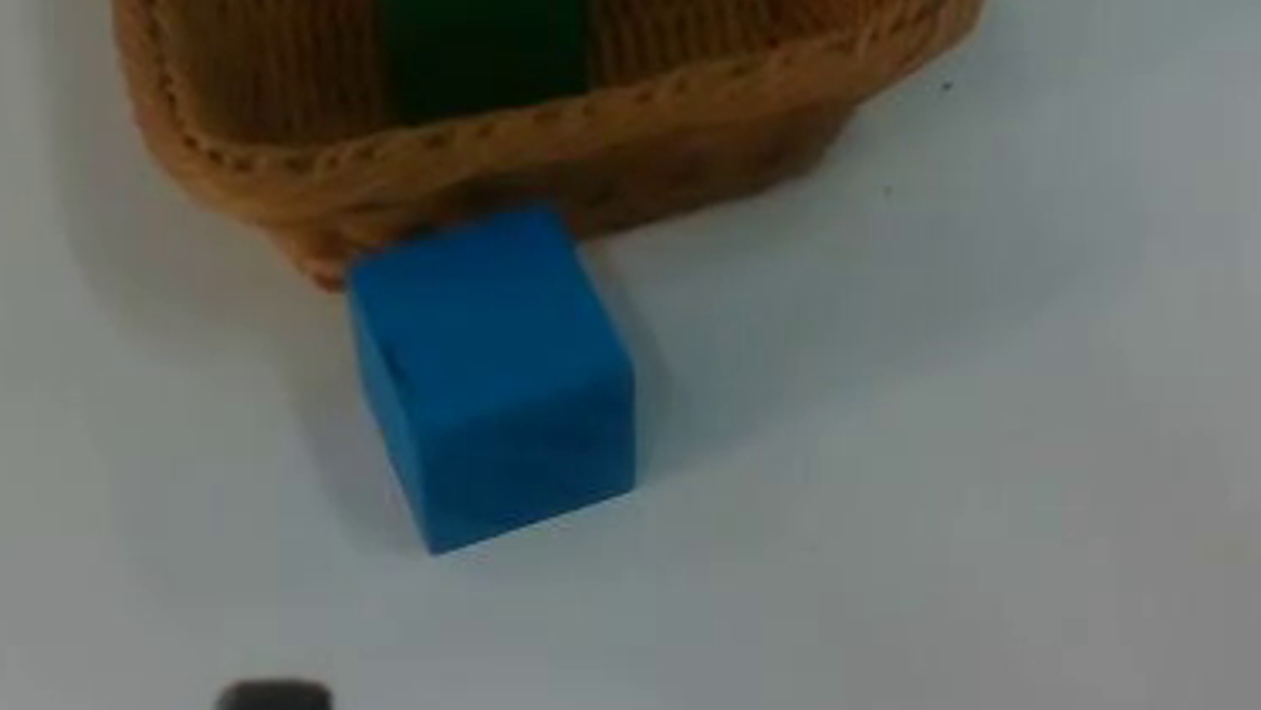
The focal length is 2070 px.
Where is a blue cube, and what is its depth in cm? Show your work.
Position in the image: (485, 339)
Edge pixels: (449, 229), (544, 515)
Size in the image = sqrt((544 - 449)^2 + (515 - 229)^2) = 301 px
Physical size ≈ 6.6 cm
Depth = focal length * physical size / size in the image = 2070 * 6.6 / 301 = 45.4 cm
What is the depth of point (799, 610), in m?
0.441
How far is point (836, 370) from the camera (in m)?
0.479
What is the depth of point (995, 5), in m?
0.548
